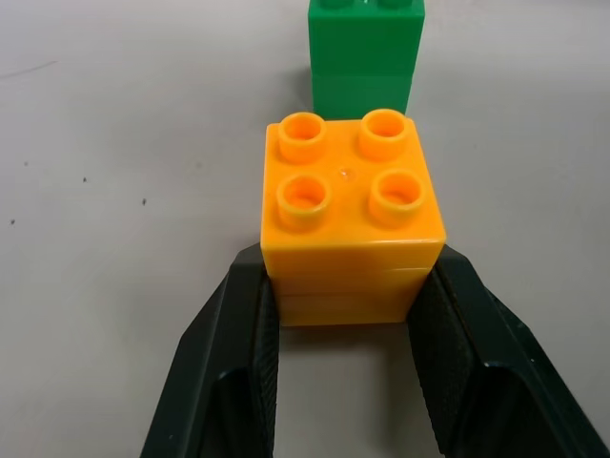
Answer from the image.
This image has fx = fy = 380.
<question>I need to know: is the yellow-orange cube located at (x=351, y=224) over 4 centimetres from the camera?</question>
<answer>yes</answer>
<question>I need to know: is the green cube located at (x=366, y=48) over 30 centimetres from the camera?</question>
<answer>no</answer>
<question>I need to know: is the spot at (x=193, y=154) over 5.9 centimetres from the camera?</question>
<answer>yes</answer>
